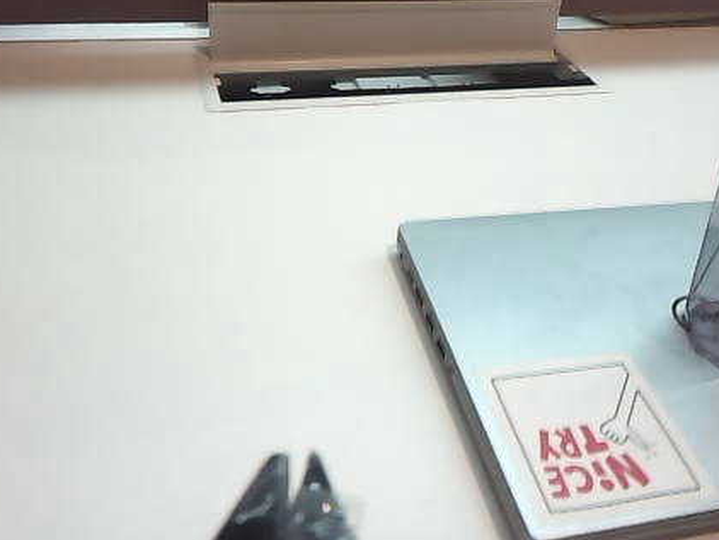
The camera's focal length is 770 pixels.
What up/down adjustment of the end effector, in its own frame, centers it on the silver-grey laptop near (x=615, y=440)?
The gripper should go 8.5 inches down.

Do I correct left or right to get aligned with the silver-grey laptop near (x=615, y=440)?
I'm going with right.

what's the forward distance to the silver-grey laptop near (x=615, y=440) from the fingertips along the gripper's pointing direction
Around 8.0 inches to go.

